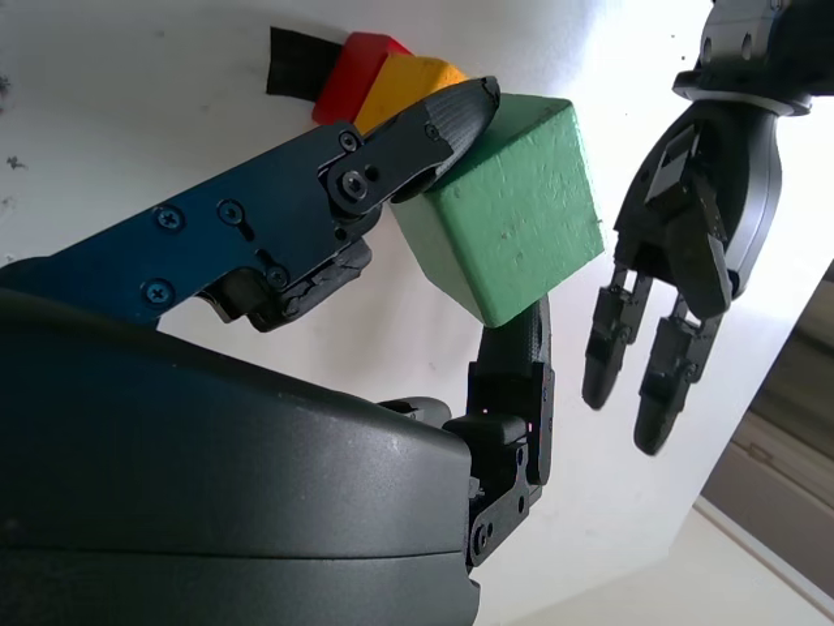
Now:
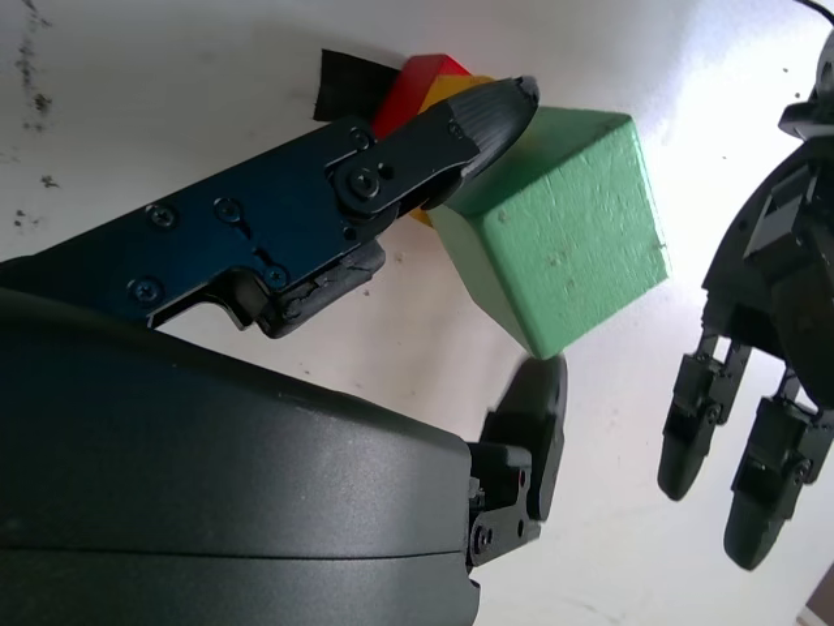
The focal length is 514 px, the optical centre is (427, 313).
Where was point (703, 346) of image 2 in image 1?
[615, 279]
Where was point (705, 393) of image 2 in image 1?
[618, 318]
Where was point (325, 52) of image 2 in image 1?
[273, 30]
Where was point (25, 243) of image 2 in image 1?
out of view
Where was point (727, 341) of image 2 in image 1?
[634, 273]
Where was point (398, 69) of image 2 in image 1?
[341, 45]
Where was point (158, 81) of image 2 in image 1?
[117, 62]
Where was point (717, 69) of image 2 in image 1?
[617, 35]
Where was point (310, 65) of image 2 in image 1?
[259, 42]
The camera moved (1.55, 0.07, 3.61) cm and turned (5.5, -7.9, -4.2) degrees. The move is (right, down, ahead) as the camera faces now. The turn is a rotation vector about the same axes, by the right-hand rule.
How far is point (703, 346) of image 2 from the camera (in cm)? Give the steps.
Match in image 1: (615, 279)
Lens distortion: small
Corrected for the turn = (615, 279) rotated by (-5.5, 7.9, 4.2) degrees = (700, 345)
Shift in x = 700 − 703 = -3 px, too small to triangulate
Depth by eye ≈ 27.7 cm
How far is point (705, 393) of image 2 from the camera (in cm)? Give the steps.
Match in image 1: (618, 318)
Lens distortion: small
Corrected for the turn = (618, 318) rotated by (-5.5, 7.9, 4.2) degrees = (702, 387)
Shift in y = 387 − 393 = -6 px, too small to triangulate
Depth by eye ≈ 26.7 cm
